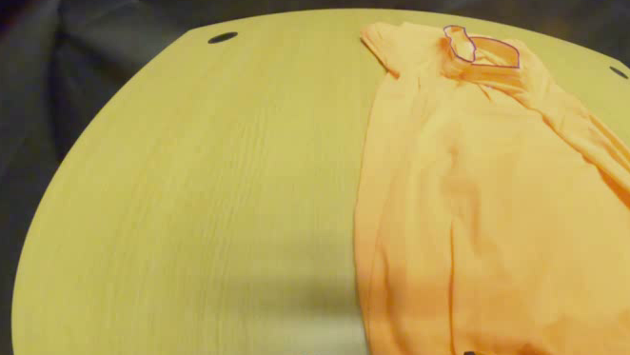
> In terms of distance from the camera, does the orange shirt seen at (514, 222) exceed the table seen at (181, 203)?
no
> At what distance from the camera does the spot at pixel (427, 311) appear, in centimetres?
14.8 cm
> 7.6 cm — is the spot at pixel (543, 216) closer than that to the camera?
no
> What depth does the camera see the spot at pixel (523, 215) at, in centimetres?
18.1 cm
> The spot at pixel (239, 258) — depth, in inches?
7.8 in
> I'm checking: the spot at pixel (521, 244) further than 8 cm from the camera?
yes
